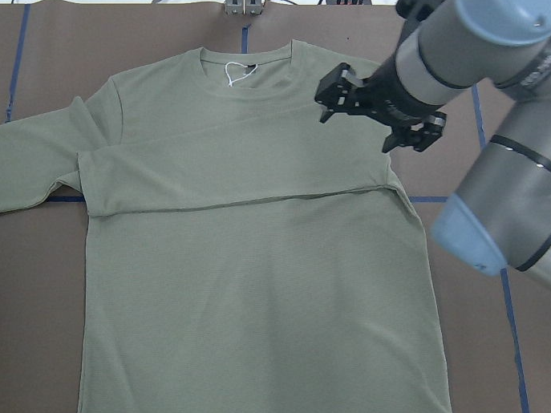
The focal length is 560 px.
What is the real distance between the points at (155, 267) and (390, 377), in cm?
38.4
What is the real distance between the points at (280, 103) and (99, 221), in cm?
36.5
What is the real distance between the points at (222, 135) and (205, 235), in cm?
18.4
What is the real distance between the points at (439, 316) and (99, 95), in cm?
66.6
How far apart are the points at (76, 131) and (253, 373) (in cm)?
49.7
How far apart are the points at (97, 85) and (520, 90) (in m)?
0.725
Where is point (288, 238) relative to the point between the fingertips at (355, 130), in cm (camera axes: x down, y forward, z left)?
13.4, 14.0, 8.0
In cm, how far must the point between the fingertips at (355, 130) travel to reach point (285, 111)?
25.3
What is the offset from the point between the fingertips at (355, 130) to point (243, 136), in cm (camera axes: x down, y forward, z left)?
-3.8, 20.1, 15.2
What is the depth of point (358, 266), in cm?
85.6
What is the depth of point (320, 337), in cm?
81.9
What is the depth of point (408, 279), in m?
0.851
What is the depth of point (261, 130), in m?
0.941
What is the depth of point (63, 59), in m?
0.989
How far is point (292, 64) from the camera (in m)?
0.987
